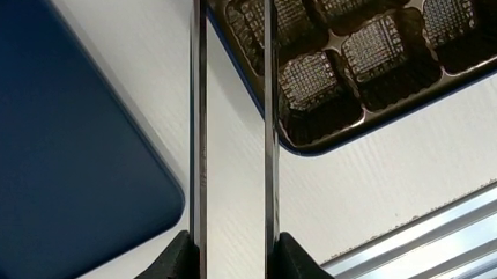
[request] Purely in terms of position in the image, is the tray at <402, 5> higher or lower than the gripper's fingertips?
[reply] higher
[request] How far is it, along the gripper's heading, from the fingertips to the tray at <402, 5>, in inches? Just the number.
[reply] 4.9
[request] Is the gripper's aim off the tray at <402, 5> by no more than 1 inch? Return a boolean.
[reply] false
